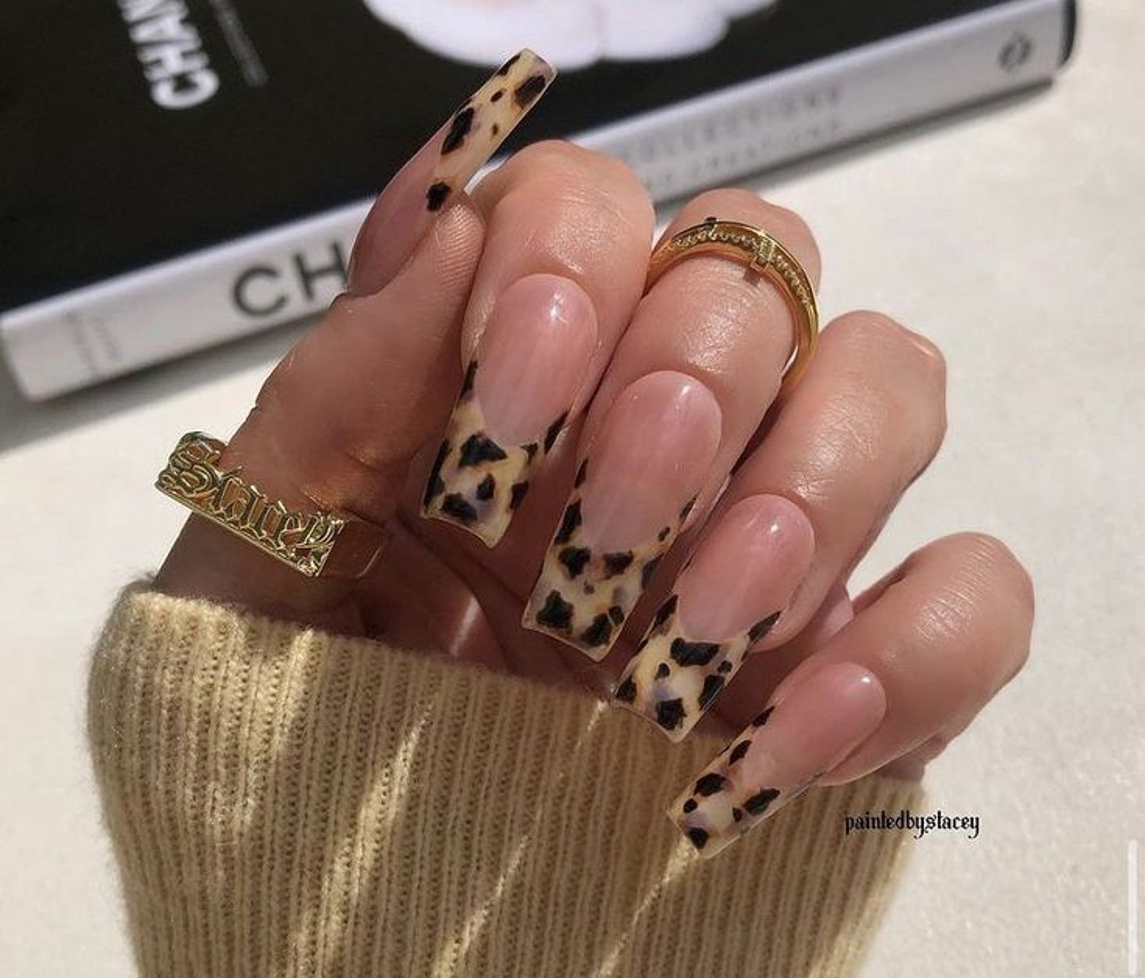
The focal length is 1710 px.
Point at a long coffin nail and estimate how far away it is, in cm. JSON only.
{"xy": [625, 508], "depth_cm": 17.9}
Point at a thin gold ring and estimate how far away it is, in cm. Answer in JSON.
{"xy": [759, 263], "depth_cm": 19.3}
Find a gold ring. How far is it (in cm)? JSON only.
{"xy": [267, 514], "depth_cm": 19.1}
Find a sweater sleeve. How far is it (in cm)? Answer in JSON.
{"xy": [438, 819], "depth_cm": 20.5}
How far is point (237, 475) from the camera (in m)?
0.194
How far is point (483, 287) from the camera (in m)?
0.186
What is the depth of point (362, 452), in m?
0.195
